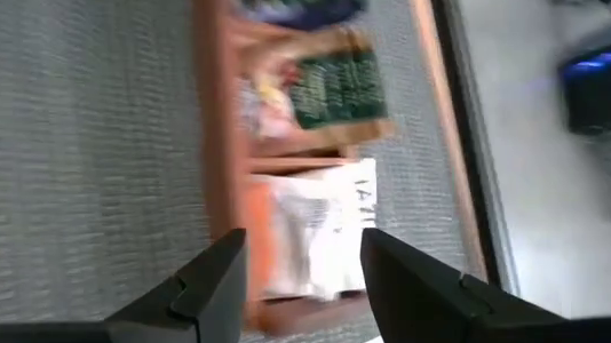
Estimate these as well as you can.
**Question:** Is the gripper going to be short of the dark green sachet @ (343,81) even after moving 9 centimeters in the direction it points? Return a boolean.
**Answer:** True

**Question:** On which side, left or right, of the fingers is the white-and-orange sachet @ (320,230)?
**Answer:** Right.

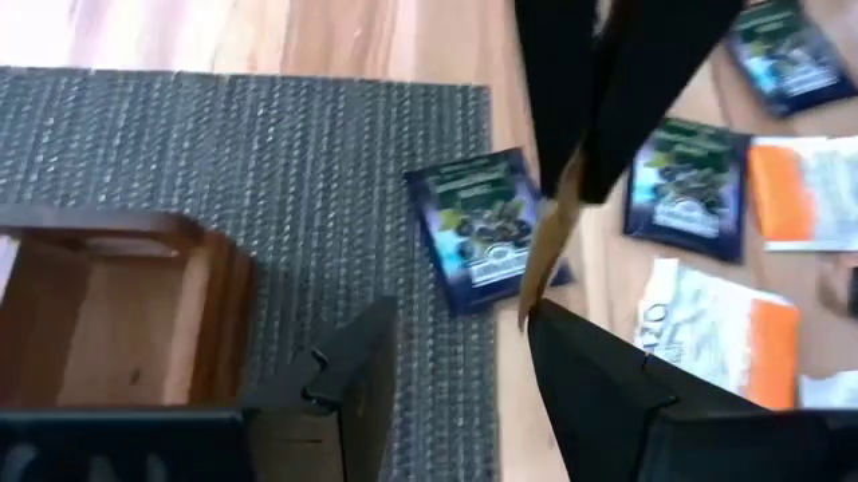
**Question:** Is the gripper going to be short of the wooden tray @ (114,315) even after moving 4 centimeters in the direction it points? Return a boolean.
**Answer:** True

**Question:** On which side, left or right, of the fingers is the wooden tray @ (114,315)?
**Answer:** Left.

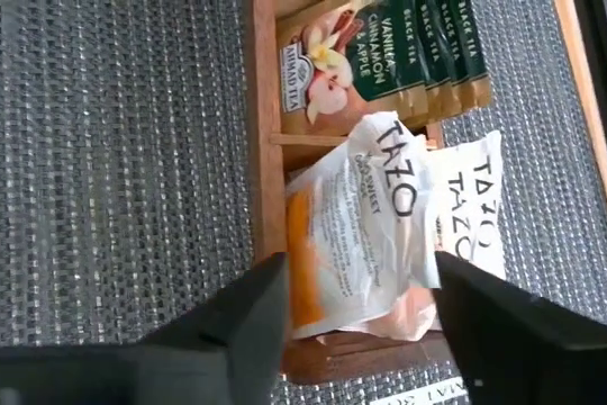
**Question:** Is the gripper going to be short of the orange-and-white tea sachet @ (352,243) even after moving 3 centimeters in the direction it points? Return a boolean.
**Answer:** False

